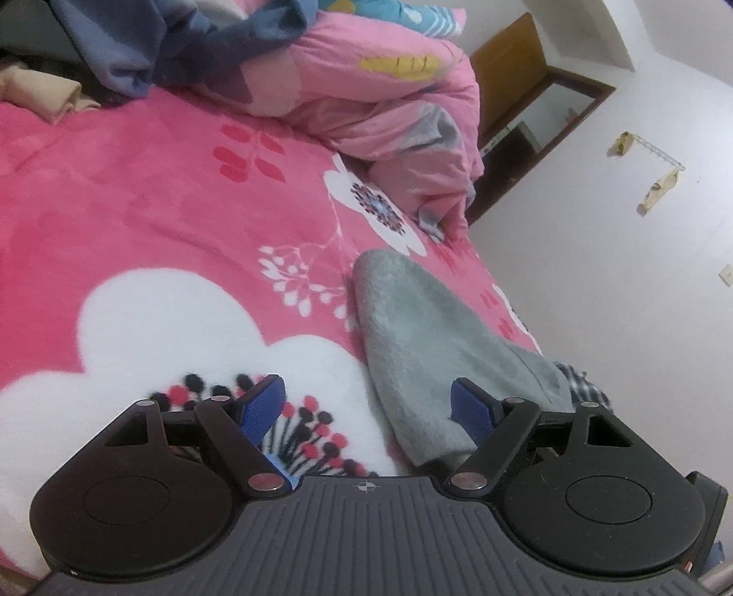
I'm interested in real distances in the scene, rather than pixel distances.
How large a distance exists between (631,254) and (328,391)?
1814mm

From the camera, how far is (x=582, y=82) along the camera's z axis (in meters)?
1.945

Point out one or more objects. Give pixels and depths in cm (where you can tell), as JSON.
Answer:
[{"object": "checked cloth", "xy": [582, 381]}, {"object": "grey fleece garment", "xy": [425, 330], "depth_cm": 30.2}, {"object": "pink flowered blanket", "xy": [137, 192], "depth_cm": 18.7}]

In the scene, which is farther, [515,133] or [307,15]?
[515,133]

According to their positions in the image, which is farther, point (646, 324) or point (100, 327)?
point (646, 324)

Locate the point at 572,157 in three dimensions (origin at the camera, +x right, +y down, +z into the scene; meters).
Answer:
(1.374, -0.955, 1.840)

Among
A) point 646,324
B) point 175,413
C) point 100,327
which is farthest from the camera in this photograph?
point 646,324

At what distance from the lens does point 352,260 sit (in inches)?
14.66

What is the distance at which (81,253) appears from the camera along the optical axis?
5.03 inches

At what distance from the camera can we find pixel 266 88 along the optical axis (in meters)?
0.403

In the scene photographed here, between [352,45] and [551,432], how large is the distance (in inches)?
20.93

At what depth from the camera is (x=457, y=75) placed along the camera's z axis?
75.2 cm

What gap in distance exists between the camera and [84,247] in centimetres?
13.1

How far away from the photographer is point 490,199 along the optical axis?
2347 mm

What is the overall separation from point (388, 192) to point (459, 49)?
0.507 m

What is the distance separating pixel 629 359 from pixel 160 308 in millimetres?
1686

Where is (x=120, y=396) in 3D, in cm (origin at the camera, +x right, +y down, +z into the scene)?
(-9.9, 3.9, 10.7)

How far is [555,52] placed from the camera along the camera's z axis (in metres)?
2.114
